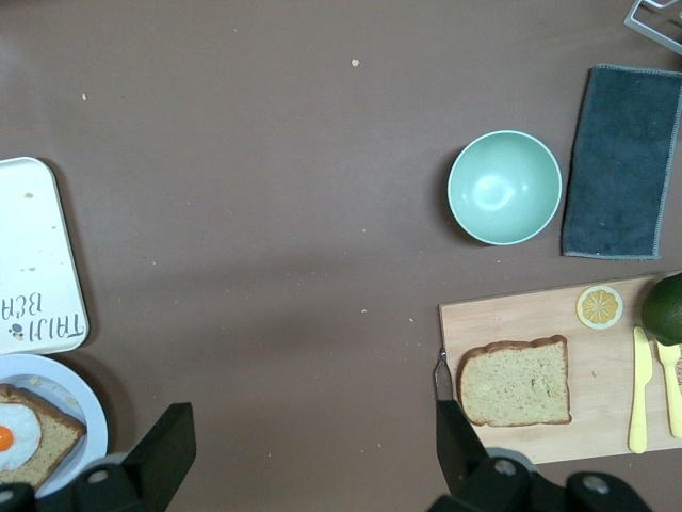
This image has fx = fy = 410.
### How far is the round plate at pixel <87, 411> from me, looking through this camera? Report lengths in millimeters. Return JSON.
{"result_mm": 556}

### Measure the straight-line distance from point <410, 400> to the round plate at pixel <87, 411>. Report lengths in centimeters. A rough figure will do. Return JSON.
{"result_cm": 44}

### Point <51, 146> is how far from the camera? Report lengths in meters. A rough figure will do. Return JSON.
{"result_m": 0.55}

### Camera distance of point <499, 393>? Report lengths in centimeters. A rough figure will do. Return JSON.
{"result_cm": 54}

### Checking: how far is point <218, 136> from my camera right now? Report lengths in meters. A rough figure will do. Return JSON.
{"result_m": 0.54}

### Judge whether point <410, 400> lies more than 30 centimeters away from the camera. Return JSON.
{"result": true}

